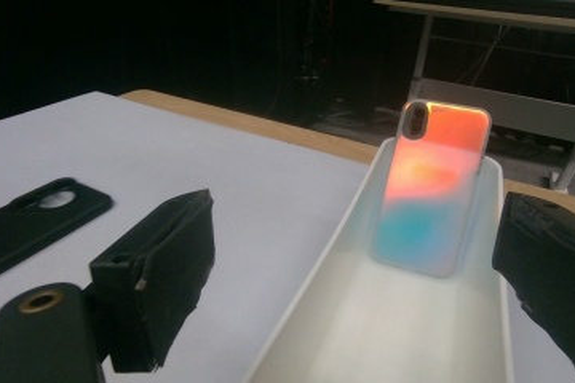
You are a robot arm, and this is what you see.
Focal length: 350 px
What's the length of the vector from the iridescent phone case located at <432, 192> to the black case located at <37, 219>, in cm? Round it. approximately 36 centimetres
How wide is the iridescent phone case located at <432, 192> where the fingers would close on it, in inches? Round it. approximately 3 inches
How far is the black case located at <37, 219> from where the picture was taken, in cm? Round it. approximately 32 centimetres
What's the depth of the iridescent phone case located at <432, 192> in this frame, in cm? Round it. approximately 29 centimetres
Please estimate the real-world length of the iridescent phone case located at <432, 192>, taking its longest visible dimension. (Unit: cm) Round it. approximately 14 centimetres
